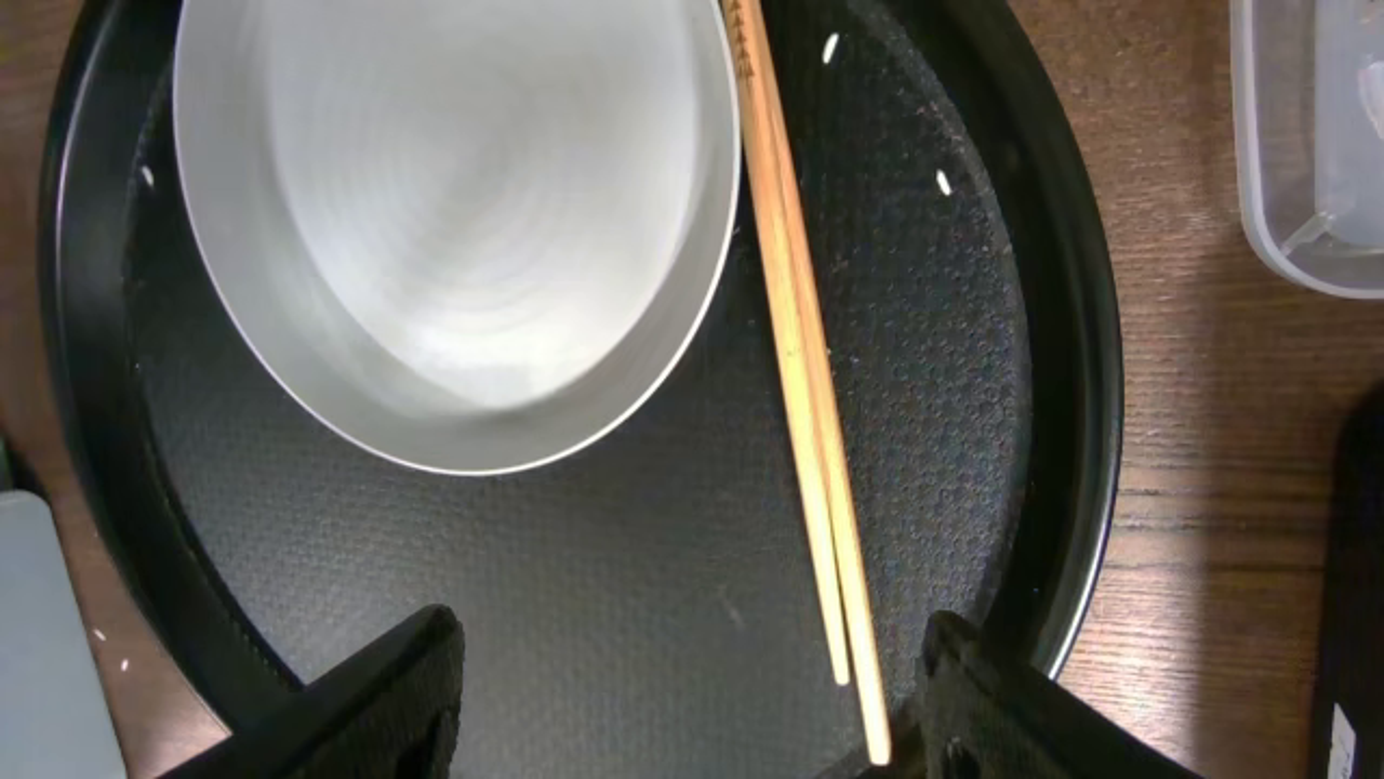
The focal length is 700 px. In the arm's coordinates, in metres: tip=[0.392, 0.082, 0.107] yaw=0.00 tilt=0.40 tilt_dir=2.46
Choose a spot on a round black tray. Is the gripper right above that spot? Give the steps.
Round black tray: pixel (617, 570)
Going straight down, the gripper lands at: (803, 453)
Offset right in the image ≈ -0.061 m
Offset up in the image ≈ -0.048 m
Image right, in the arm's axes = (cos(yaw), sin(yaw)) = (cos(0.00), sin(0.00)) = (1.000, 0.000)
Image up, in the arm's axes = (-sin(yaw), cos(yaw)) = (0.000, 1.000)
Move = offset right · image right + offset up · image up = -0.061 · (1.000, 0.000) + (-0.048) · (0.000, 1.000) = (-0.061, -0.048) m
Target = tip + move = (0.392, 0.082) + (-0.061, -0.048) = (0.331, 0.034) m
Length of the move = √((-0.061)² + (-0.048)²) = 0.078 m
Lined up (within 0.02 m)? 0.078 ≥ 0.02, so no
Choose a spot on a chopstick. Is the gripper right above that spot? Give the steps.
Chopstick: pixel (801, 338)
Going straight down, the gripper lands at: (803, 453)
Offset right in the image ≈ -0.002 m
Offset up in the image ≈ 0.031 m
Image right, in the arm's axes = (cos(yaw), sin(yaw)) = (cos(0.00), sin(0.00)) = (1.000, 0.000)
Image up, in the arm's axes = (-sin(yaw), cos(yaw)) = (0.000, 1.000)
Move = offset right · image right + offset up · image up = -0.002 · (1.000, 0.000) + 0.031 · (0.000, 1.000) = (-0.002, 0.031) m
Target = tip + move = (0.392, 0.082) + (-0.002, 0.031) = (0.390, 0.113) m
Length of the move = √((-0.002)² + 0.031²) = 0.031 m
Lined up (within 0.02 m)? 0.031 ≥ 0.02, so no
